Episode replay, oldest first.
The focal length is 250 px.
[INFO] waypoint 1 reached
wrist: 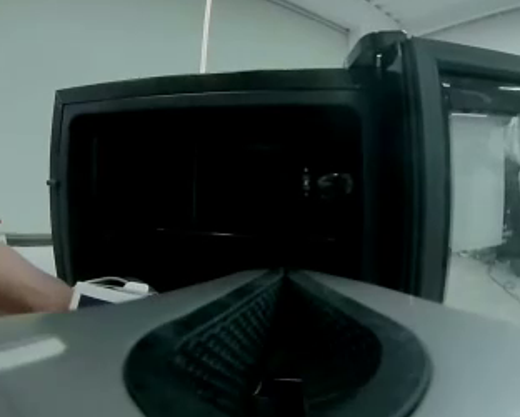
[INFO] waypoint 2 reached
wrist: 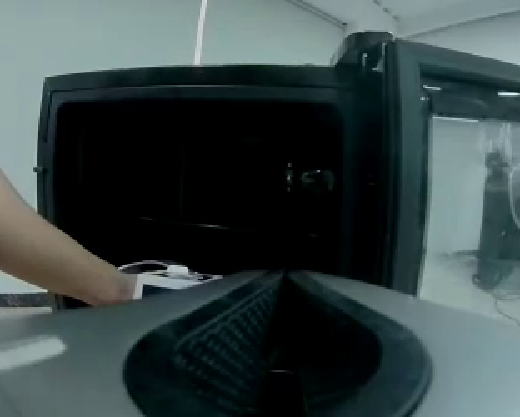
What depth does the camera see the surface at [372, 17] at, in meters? In camera coordinates, the surface at [372, 17] has a depth of 2.387 m.
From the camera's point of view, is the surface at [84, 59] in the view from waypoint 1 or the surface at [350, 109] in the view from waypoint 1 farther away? For the surface at [350, 109] in the view from waypoint 1 versus the surface at [84, 59] in the view from waypoint 1, the deeper object is the surface at [84, 59] in the view from waypoint 1.
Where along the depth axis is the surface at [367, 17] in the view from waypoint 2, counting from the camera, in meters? The depth of the surface at [367, 17] in the view from waypoint 2 is 2.331 m.
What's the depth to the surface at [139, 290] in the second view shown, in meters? From the look of it, the surface at [139, 290] in the second view shown is 0.204 m from the camera.
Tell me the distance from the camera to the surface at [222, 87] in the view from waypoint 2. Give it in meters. The distance from the camera to the surface at [222, 87] in the view from waypoint 2 is 0.207 m.
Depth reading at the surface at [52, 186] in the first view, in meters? Along the camera's viewing axis, the surface at [52, 186] in the first view is 0.261 m out.
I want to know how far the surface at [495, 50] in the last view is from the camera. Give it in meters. The surface at [495, 50] in the last view has a depth from the camera of 1.840 m.
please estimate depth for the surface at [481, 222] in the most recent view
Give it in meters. In camera coordinates, the surface at [481, 222] in the most recent view has a depth of 0.176 m.
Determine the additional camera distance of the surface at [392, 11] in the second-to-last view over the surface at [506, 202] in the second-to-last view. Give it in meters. Seen from the camera, the surface at [392, 11] in the second-to-last view lies further off than the surface at [506, 202] in the second-to-last view by about 2.193 m.
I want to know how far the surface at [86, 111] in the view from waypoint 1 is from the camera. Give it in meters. The surface at [86, 111] in the view from waypoint 1 is at a depth of 0.240 m.
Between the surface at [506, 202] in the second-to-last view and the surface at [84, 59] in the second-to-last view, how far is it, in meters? The surface at [84, 59] in the second-to-last view and the surface at [506, 202] in the second-to-last view are 2.089 m apart.
